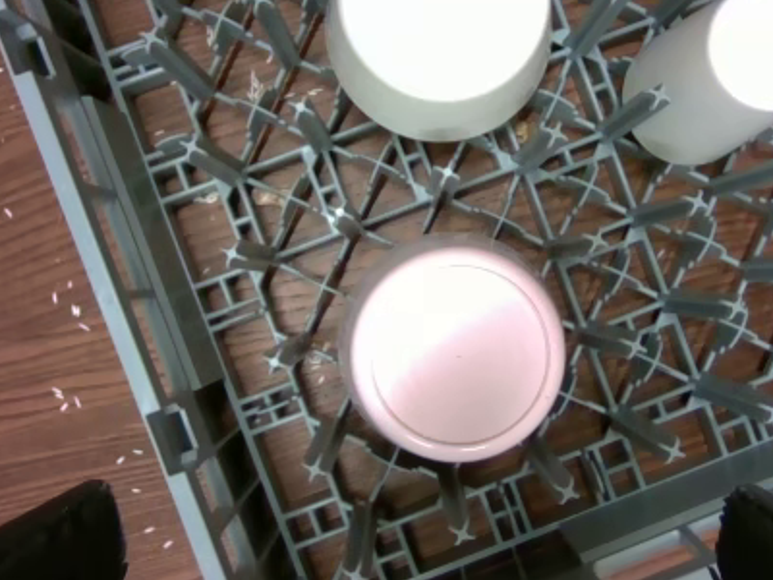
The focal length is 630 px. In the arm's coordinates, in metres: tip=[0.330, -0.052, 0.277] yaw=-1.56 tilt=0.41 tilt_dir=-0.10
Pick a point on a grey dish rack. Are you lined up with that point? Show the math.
Grey dish rack: pixel (136, 310)
Where the gripper would land: (400, 355)
Offset right in the picture: about -0.127 m
Offset up in the picture: about 0.018 m
Picture right, in the arm's axes = (cos(yaw), sin(yaw)) = (cos(-1.56), sin(-1.56)) = (0.011, -1.000)
Picture up, in the arm's axes = (-sin(yaw), cos(yaw)) = (1.000, 0.011)
Move = offset right * picture right + offset up * picture up = -0.127 * (0.011, -1.000) + 0.018 * (1.000, 0.011) = (0.017, 0.127) m
Target = tip + move = (0.330, -0.052) + (0.017, 0.127) = (0.347, 0.075) m
Distance to move = sqrt(0.017^2 + 0.127^2) = 0.128 m
Lined up (within 0.02 m)? 0.128 >= 0.02, so no
